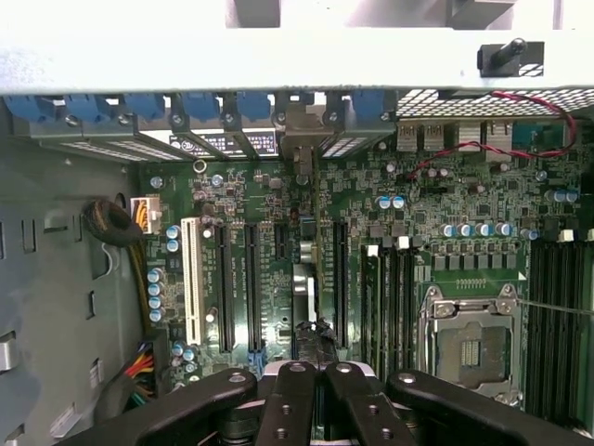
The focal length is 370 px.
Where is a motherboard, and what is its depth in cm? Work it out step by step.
Pixel: (415, 267)
Edges: (147, 244), (571, 274)
Size in the image = sqrt((571 - 147)**2 + (274 - 244)**2) = 425 px
Real size ~ 30.4 cm
Depth = focal length * real size / size in the image = 370 * 30.4 / 425 = 26.5 cm
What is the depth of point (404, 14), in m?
0.26
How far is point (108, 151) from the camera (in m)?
0.19
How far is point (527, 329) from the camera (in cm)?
26.7
